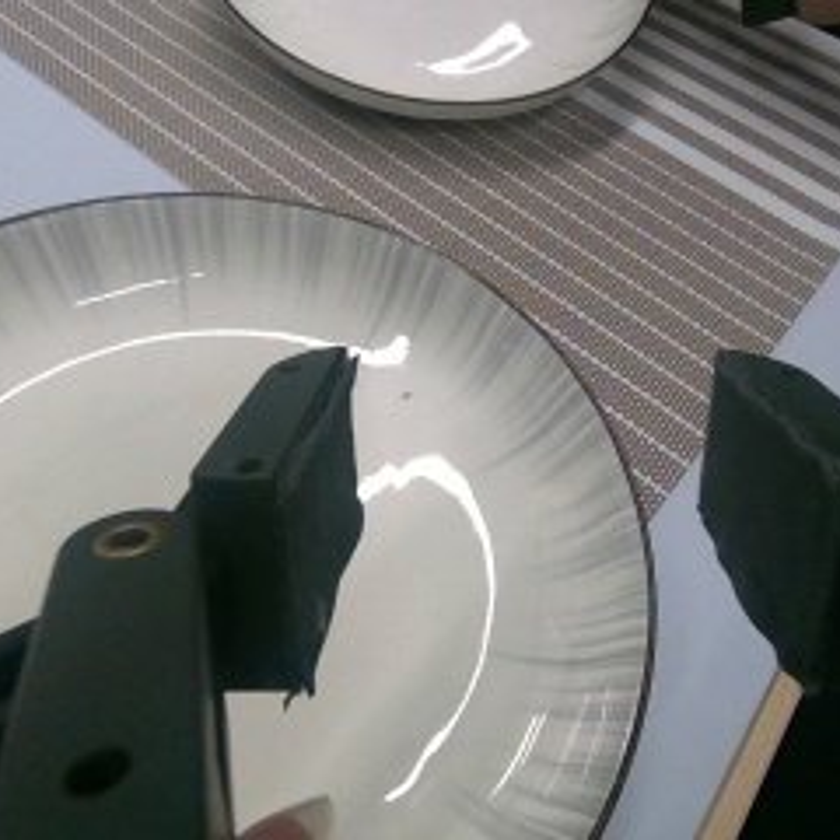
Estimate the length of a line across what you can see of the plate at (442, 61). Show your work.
Physical span ≈ 12.3 cm
Edges: (274, 59), (610, 59)
Apparent span = 610 − 274 = 336 px
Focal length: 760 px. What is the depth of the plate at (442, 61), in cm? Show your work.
Distance from the camera = focal length × physical span ÷ apparent span = 760 × 12.3 ÷ 336 = 27.8 cm
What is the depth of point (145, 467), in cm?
17.6
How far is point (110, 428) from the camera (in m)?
0.179
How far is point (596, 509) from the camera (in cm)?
16.7
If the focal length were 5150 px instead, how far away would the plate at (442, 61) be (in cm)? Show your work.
Distance from the camera = focal length × physical span ÷ apparent span = 5150 × 12.3 ÷ 336 = 188.5 cm
